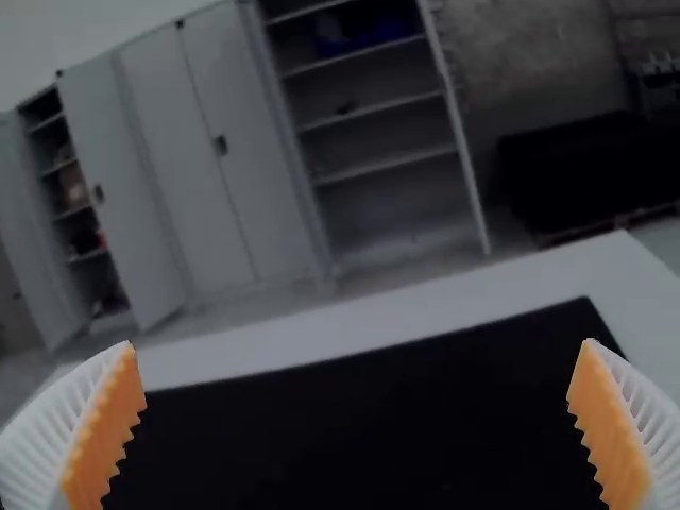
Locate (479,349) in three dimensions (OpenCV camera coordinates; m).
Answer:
(0.194, 0.122, 0.840)

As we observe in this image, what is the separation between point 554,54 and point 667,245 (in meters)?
1.607

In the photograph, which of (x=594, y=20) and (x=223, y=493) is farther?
(x=594, y=20)

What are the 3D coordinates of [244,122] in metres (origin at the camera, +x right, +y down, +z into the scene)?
(-0.625, -0.872, 3.449)

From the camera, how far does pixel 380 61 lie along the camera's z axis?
11.582 ft

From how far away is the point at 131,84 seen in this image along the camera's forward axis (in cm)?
345.2

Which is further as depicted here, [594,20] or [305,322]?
[594,20]

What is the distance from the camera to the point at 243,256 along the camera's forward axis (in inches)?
147.76

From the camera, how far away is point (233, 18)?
10.547 feet

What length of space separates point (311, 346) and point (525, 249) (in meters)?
2.326

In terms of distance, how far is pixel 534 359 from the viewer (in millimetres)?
763

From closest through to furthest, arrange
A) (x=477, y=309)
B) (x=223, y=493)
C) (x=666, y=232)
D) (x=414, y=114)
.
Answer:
1. (x=223, y=493)
2. (x=477, y=309)
3. (x=666, y=232)
4. (x=414, y=114)

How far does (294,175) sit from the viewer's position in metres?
3.466

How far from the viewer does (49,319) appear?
12.220 feet

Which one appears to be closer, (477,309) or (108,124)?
(477,309)

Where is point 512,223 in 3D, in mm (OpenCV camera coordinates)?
(1039, -267, 3584)

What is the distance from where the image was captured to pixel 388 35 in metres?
3.351

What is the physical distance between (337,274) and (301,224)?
1.270 ft

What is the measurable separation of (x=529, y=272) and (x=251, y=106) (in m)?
2.690

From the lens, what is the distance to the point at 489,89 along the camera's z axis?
3678mm

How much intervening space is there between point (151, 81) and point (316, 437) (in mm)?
3269

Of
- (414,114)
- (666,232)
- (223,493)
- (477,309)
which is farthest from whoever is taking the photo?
(414,114)

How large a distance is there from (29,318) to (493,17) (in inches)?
152.27
